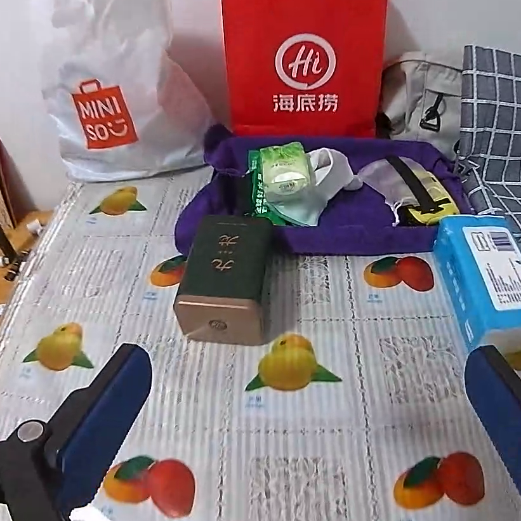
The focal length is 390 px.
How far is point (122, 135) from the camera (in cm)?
47.4
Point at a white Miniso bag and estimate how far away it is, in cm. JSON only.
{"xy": [112, 83], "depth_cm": 41.7}
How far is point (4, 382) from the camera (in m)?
0.302
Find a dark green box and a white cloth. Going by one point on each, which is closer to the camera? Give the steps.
Dark green box: at (223, 279), depth ≈ 34.8 cm
White cloth: at (333, 172), depth ≈ 49.7 cm
Depths: 34.8 < 49.7
Closer to the camera: dark green box
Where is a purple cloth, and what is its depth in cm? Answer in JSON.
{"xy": [352, 235], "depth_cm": 43.8}
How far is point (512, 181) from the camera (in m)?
0.567
